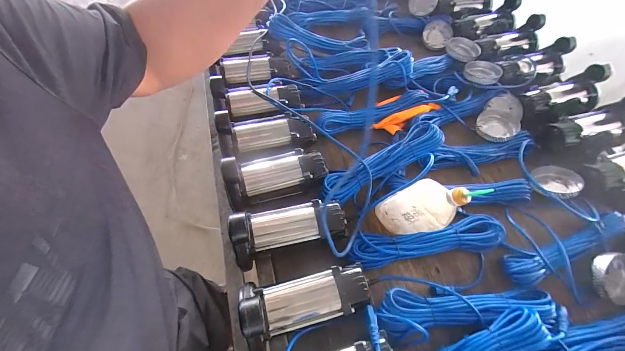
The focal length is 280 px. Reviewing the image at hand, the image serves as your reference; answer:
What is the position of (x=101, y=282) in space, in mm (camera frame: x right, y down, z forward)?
(-177, 90, 232)

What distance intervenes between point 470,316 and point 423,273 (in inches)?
4.28

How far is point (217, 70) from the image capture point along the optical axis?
2.490ft

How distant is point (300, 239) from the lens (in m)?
0.570

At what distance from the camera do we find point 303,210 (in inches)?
23.16

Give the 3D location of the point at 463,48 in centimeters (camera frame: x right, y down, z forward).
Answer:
(51.6, -43.4, 94.1)

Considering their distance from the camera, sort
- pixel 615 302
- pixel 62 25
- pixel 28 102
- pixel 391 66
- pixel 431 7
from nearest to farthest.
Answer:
pixel 28 102, pixel 62 25, pixel 615 302, pixel 391 66, pixel 431 7

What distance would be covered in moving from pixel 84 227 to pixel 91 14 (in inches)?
8.80

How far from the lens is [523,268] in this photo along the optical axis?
1.909ft

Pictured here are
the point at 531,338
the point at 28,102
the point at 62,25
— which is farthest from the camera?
the point at 531,338

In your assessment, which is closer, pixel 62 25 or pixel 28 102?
pixel 28 102

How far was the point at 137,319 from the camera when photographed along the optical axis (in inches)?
10.80

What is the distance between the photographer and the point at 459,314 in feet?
1.758

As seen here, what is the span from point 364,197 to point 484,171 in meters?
0.367

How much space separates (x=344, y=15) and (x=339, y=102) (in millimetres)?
445

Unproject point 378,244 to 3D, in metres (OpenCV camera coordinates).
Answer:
(0.144, 0.151, 0.601)

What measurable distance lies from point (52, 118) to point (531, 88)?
3.543ft

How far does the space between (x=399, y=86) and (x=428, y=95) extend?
95 millimetres

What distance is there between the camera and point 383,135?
79.5cm

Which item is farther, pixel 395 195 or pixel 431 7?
pixel 431 7

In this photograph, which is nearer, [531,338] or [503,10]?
[531,338]

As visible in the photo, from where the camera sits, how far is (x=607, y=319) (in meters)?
0.548

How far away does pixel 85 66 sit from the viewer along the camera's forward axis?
0.873ft
